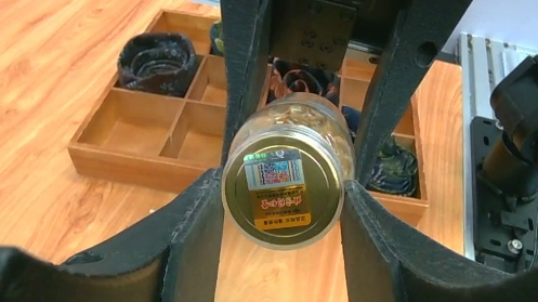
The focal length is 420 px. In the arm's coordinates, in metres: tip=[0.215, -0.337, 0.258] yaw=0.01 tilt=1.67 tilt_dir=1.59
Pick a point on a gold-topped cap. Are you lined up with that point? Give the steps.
Gold-topped cap: at (281, 198)
Where the gripper would land if it went straight down: (283, 184)
Error right in the image: about -0.001 m
Error up in the image: about -0.013 m
Image right, in the arm's axes = (cos(yaw), sin(yaw)) = (cos(0.01), sin(0.01)) = (1.000, 0.010)
Image up, in the arm's axes = (-sin(yaw), cos(yaw)) = (-0.010, 1.000)
Move = error right * image right + error up * image up = -0.001 * (1.000, 0.010) + (-0.013) * (-0.010, 1.000) = (-0.001, -0.013) m
Goal = tip + move = (0.215, -0.337) + (-0.001, -0.013) = (0.214, -0.350) m
Length of the move = sqrt((-0.001)^2 + (-0.013)^2) = 0.013 m
Lined up (within 0.02 m)? 0.013 < 0.02, so yes
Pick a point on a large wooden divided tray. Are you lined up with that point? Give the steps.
Large wooden divided tray: at (140, 163)
Where the gripper would land if it went straight down: (283, 184)
Error right in the image: about -0.128 m
Error up in the image: about 0.169 m
Image right, in the arm's axes = (cos(yaw), sin(yaw)) = (cos(0.01), sin(0.01)) = (1.000, 0.010)
Image up, in the arm's axes = (-sin(yaw), cos(yaw)) = (-0.010, 1.000)
Move = error right * image right + error up * image up = -0.128 * (1.000, 0.010) + 0.169 * (-0.010, 1.000) = (-0.130, 0.168) m
Goal = tip + move = (0.215, -0.337) + (-0.130, 0.168) = (0.085, -0.169) m
Length of the move = sqrt((-0.130)^2 + 0.168^2) = 0.212 m
Lined up (within 0.02 m)? 0.212 >= 0.02, so no
